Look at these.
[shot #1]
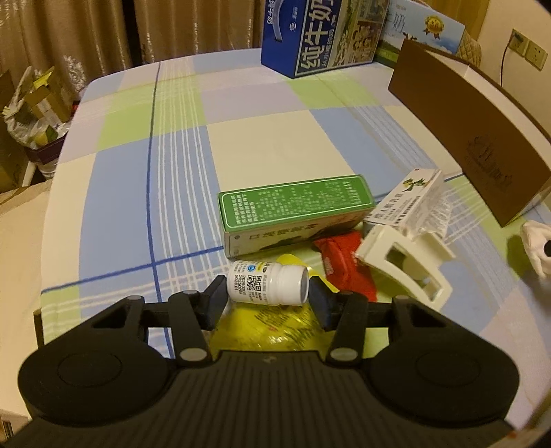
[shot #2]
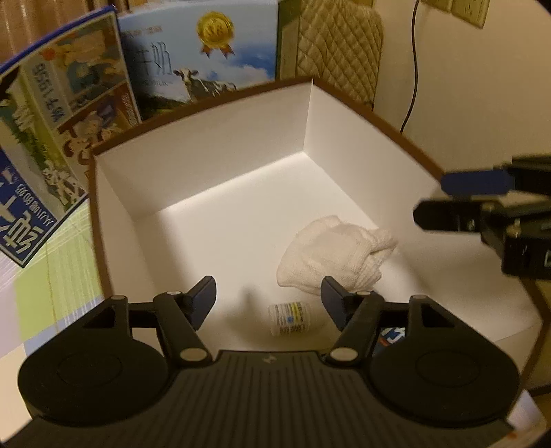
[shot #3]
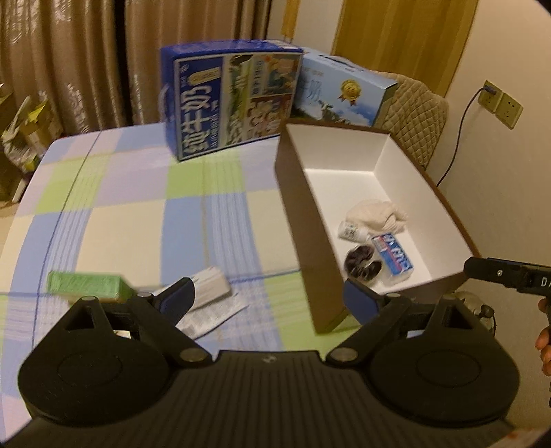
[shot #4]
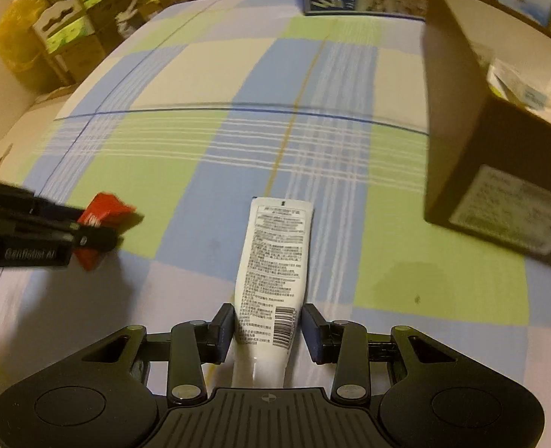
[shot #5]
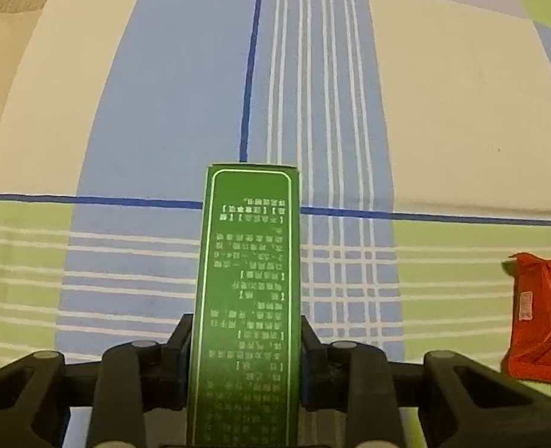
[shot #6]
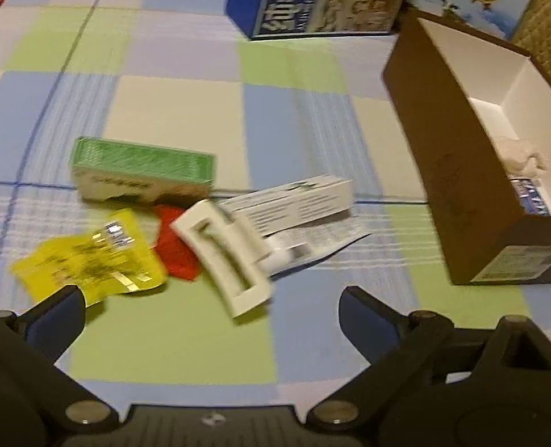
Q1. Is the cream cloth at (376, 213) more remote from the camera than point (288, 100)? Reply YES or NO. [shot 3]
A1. NO

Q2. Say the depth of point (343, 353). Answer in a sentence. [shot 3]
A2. The distance from the camera to point (343, 353) is 61 millimeters.

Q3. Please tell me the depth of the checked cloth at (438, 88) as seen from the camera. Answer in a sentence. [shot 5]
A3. The checked cloth at (438, 88) has a depth from the camera of 243 millimeters.

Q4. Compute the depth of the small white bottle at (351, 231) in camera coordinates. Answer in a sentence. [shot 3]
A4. The image puts the small white bottle at (351, 231) at a depth of 413 millimeters.

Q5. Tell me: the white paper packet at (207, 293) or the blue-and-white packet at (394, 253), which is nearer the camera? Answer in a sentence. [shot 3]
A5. Between the white paper packet at (207, 293) and the blue-and-white packet at (394, 253), the lens is nearest to the white paper packet.

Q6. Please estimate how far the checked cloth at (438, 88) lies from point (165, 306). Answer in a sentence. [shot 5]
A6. The distance separating the checked cloth at (438, 88) and point (165, 306) is roughly 192 millimeters.

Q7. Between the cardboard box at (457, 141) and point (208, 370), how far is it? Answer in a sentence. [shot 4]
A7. The 3D distance between point (208, 370) and the cardboard box at (457, 141) comes to 200 millimeters.

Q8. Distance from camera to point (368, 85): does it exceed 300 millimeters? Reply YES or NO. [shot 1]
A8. YES

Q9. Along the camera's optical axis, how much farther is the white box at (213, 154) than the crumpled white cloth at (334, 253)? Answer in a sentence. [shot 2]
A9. How much farther the white box at (213, 154) is than the crumpled white cloth at (334, 253) from the camera: 59 millimeters.

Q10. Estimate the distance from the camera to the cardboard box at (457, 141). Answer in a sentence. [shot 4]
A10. The distance from the camera to the cardboard box at (457, 141) is 136 millimeters.

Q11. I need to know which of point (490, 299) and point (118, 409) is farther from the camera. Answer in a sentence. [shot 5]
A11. Depth comparison of point (490, 299) and point (118, 409): the farther is point (490, 299).

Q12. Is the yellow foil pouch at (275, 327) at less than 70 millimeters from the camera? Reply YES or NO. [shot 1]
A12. NO

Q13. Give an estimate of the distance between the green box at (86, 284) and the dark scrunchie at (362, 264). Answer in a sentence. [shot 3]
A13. The actual distance between the green box at (86, 284) and the dark scrunchie at (362, 264) is close to 380 millimeters.

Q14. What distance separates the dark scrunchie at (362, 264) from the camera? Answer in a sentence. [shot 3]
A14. The depth of the dark scrunchie at (362, 264) is 361 millimeters.

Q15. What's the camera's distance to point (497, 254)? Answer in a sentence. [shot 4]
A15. The estimated depth of point (497, 254) from the camera is 169 millimeters.

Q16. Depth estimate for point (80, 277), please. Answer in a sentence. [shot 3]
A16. In camera coordinates, point (80, 277) has a depth of 253 millimeters.

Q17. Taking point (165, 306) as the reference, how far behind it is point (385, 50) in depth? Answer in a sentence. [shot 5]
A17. The additional distance from the camera to point (385, 50), beyond point (165, 306), is 73 millimeters.

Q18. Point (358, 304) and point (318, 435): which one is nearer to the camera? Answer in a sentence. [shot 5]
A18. Between point (358, 304) and point (318, 435), the lens is nearest to point (318, 435).

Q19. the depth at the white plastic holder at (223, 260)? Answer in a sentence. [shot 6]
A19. The distance between the lens and the white plastic holder at (223, 260) is 308 millimeters.

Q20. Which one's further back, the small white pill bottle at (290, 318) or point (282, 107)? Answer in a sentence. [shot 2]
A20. Of the small white pill bottle at (290, 318) and point (282, 107), the more distant from the viewpoint is point (282, 107).

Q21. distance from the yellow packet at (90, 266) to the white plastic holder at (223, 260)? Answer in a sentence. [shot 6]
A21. In the real scene, the yellow packet at (90, 266) and the white plastic holder at (223, 260) are separated by 100 millimeters, point to point.

